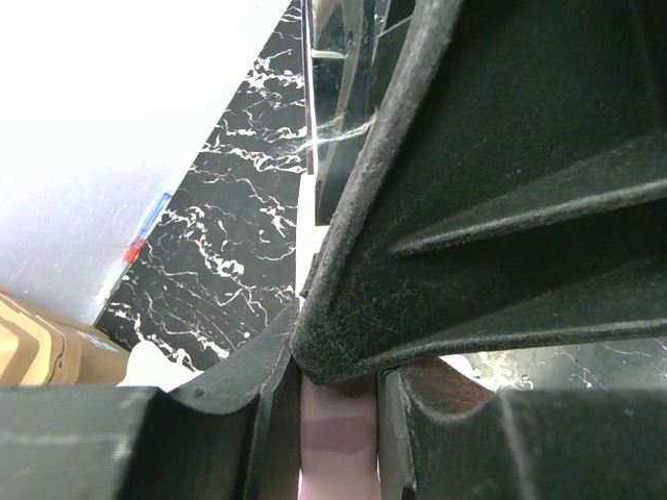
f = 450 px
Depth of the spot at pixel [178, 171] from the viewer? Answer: 71.8 cm
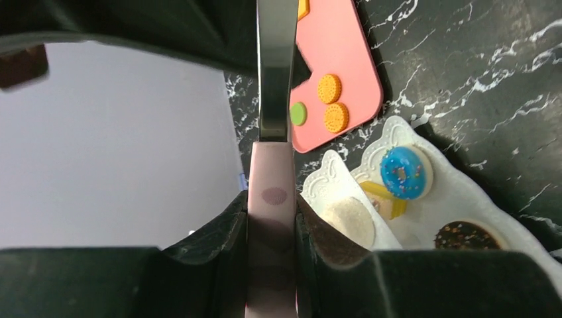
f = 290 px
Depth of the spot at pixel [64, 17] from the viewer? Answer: 9.5 cm
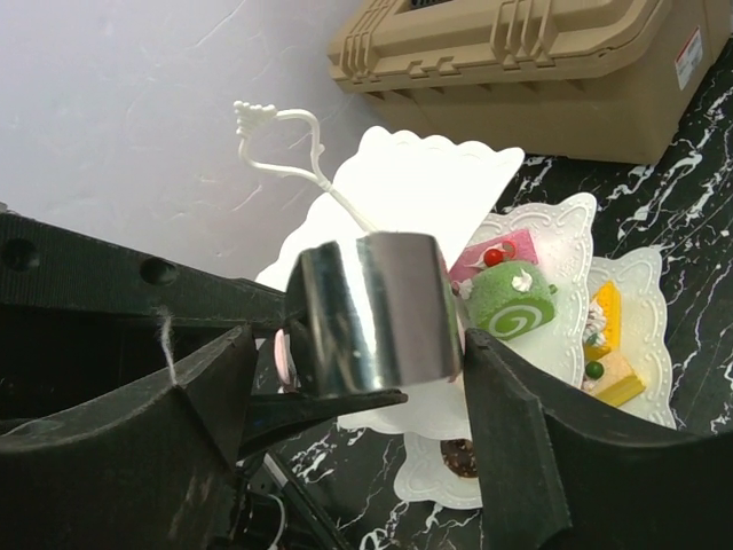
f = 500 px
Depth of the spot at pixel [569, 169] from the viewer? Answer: 59.4 cm
